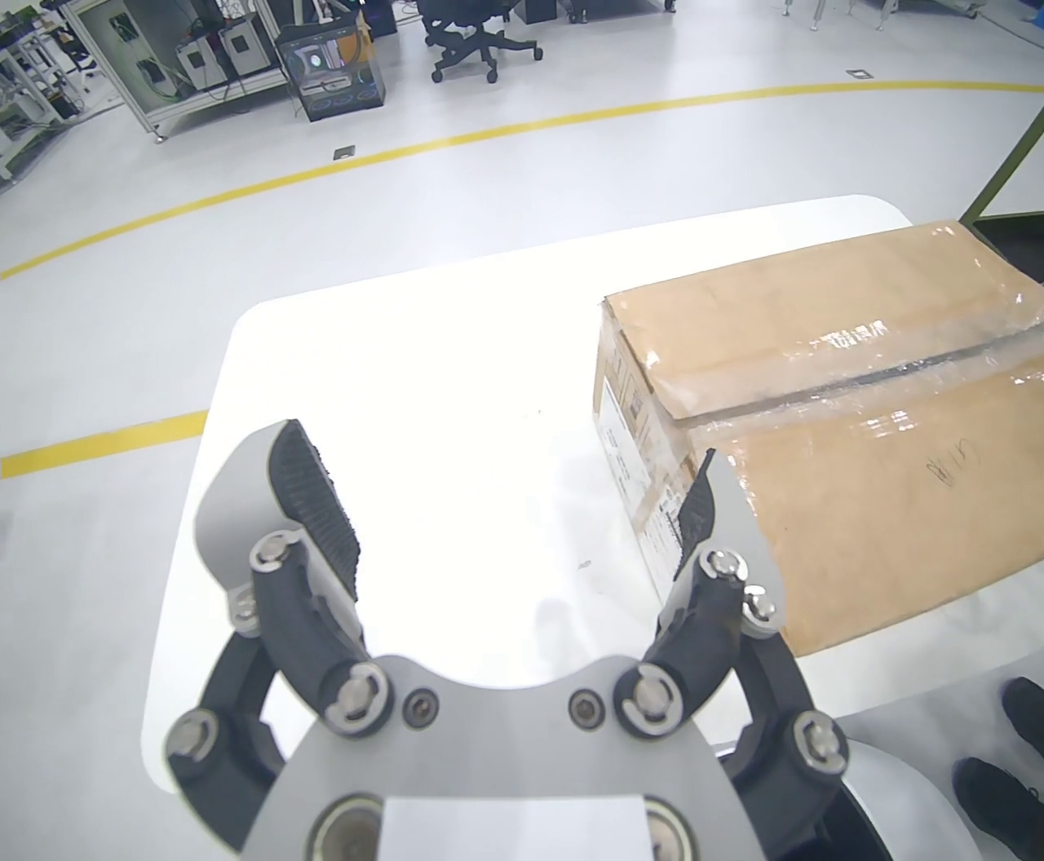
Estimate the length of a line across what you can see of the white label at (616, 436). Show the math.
True span ≈ 10.1 cm
Edges: (601, 395), (640, 500)
Apparent span = √((640 - 601)² + (500 - 395)²) = 112 px
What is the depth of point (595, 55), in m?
2.173
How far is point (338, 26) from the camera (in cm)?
185.1
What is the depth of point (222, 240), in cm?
170.3
